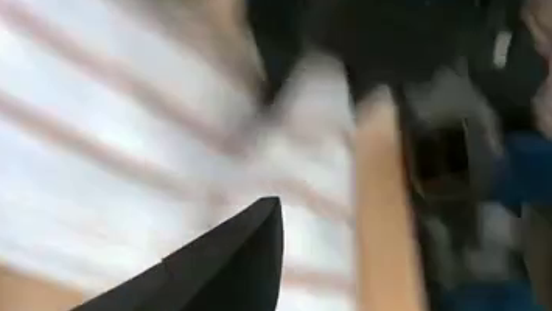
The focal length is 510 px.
> Which lies at a shorter distance from the camera: the point at x=339, y=207 or the towel seen at x=13, y=123?
The towel seen at x=13, y=123.
> the depth at the point at x=47, y=254 (centimetres)? No need to be exact. Write numbers in words.
Twenty centimetres.
> depth from camera for the point at x=420, y=248
Report lengths in centimetres. No need to be exact. Write numbers in words.
Thirty-three centimetres.
> Any idea how far the point at x=339, y=207 is from the towel seen at x=13, y=123 (centimetres)? No need to be exact. Write numbers in words.
Seventeen centimetres.
> Looking at this photo, is the point at x=27, y=44 farther from the camera than the point at x=215, y=145? Answer yes or no.
No.
> Say whether the point at x=160, y=139 is located less than 10 centimetres from the camera that shot this. Answer yes or no.
No.
> Is the gap between the camera and the point at x=120, y=78 smaller than 44 centimetres? Answer yes or no.
Yes.
